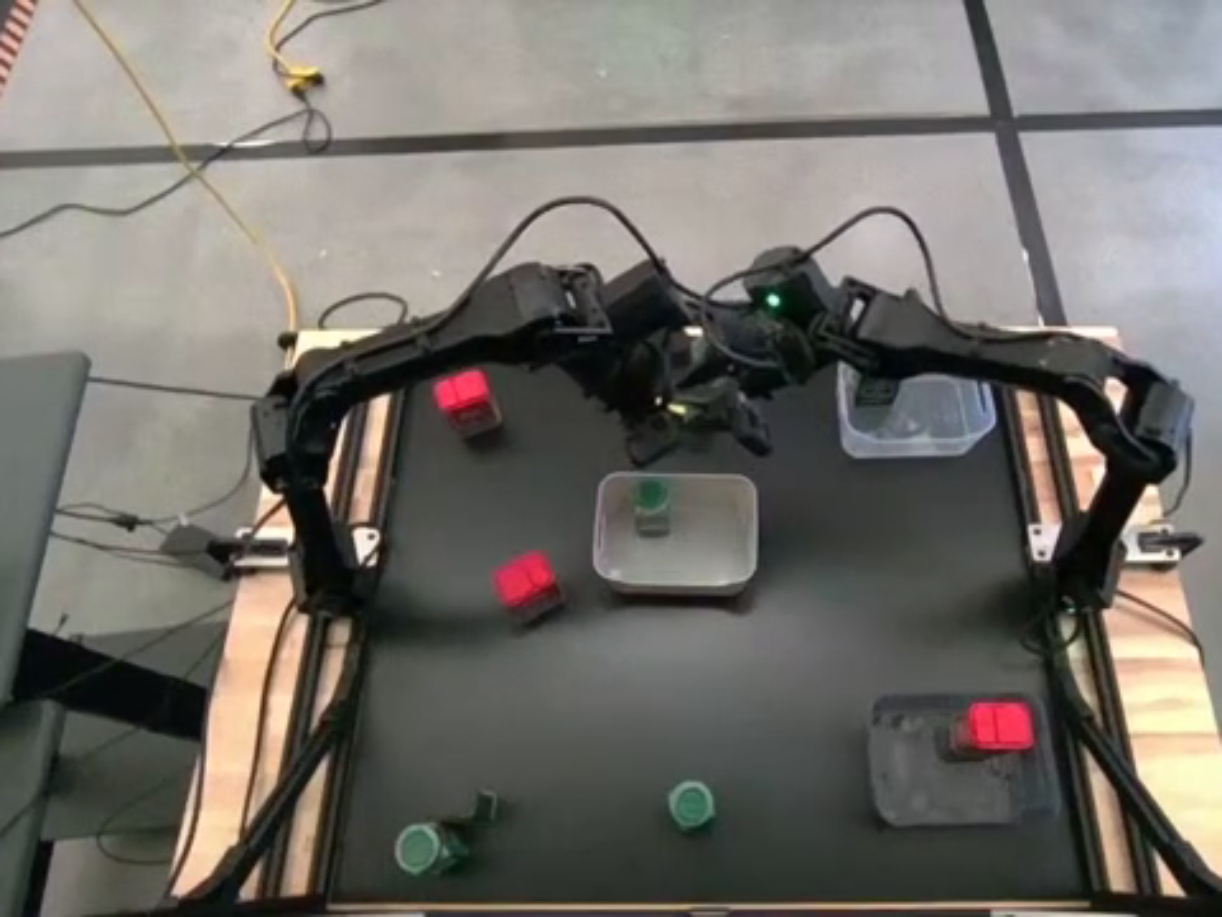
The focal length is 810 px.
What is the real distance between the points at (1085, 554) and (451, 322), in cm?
70.4
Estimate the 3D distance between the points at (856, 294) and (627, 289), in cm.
24.1
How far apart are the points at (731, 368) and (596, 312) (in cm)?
16.4
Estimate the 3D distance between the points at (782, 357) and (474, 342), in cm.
31.4
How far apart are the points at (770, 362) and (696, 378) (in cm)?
12.6
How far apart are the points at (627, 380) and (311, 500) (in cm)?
32.7
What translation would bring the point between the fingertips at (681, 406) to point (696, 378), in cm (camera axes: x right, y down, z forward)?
1.7, -3.3, 0.9
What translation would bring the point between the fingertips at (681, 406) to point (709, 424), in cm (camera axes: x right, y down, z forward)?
3.1, 2.2, -4.9
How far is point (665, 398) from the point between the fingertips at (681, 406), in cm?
9.0
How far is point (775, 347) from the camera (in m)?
0.836
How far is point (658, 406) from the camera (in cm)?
81.1
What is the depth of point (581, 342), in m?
0.688
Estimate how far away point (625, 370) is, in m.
0.776
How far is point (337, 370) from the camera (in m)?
0.659
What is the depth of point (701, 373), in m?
0.925
